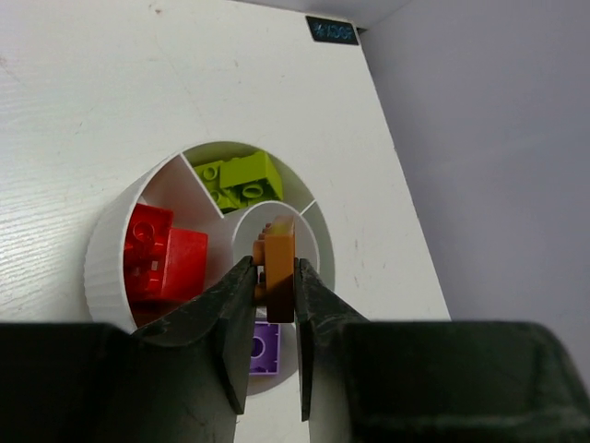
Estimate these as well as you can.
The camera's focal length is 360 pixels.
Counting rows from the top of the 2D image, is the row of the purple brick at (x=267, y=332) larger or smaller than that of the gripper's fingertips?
The row number is larger for the purple brick at (x=267, y=332).
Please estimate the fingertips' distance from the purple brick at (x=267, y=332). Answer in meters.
0.092 meters from the fingertips.
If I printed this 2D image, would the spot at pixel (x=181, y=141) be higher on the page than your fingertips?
Yes.
